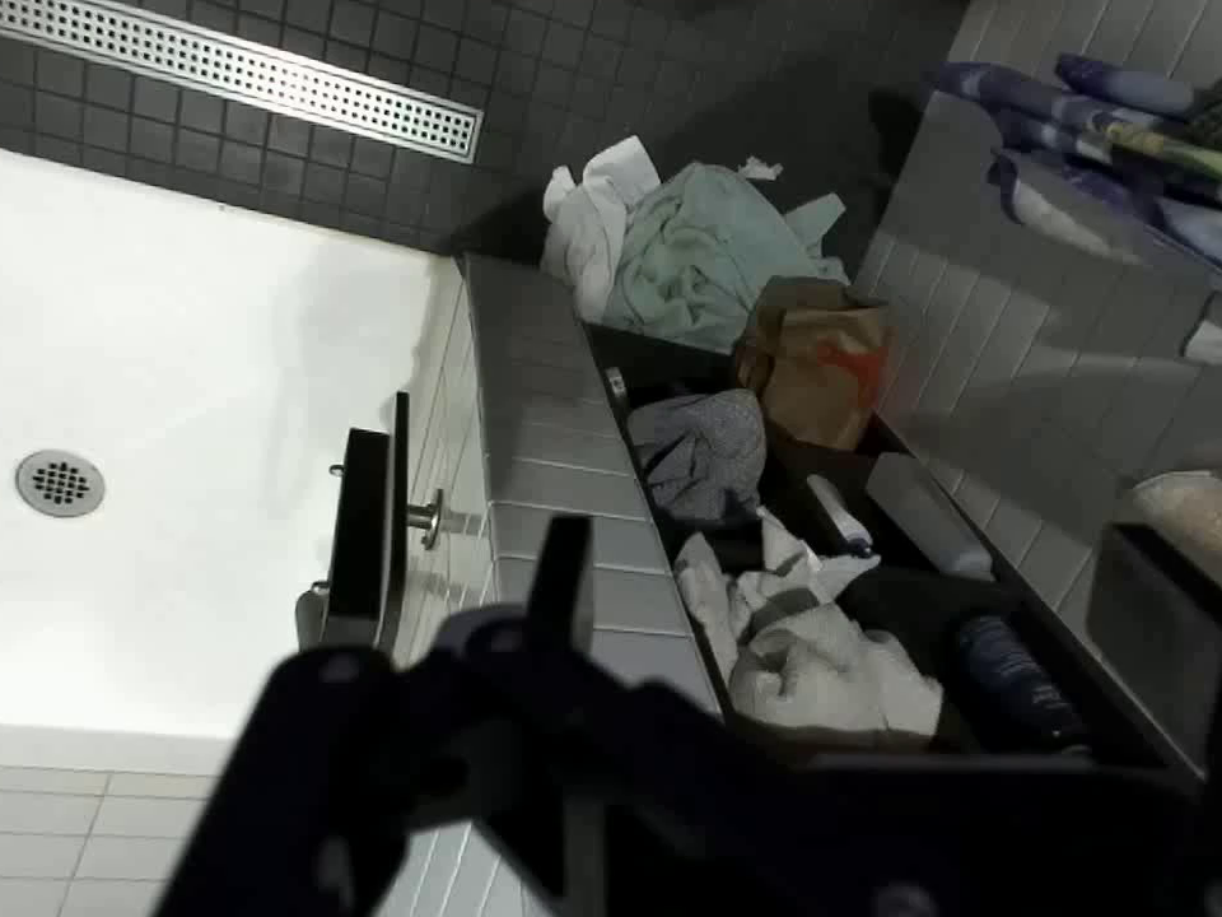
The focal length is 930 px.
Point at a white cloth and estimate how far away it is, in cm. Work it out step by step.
Position in the image: (587, 208)
Edge pixels: (562, 279), (623, 140)
Size in the image = sqrt((623 - 562)^2 + (279 - 140)^2) = 152 px
True size: about 21.1 cm
Distance = focal length * true size / size in the image = 930 * 21.1 / 152 = 129.1 cm
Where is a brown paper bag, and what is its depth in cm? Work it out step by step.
Position in the image: (812, 345)
Edge pixels: (781, 427), (847, 289)
Size in the image = sqrt((847 - 781)^2 + (427 - 289)^2) = 153 px
True size: about 21.6 cm
Distance = focal length * true size / size in the image = 930 * 21.6 / 153 = 131.3 cm
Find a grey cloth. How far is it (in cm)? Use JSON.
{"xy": [694, 431], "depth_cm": 104.6}
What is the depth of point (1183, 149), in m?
0.74
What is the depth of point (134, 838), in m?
1.49
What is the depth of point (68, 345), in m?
1.32
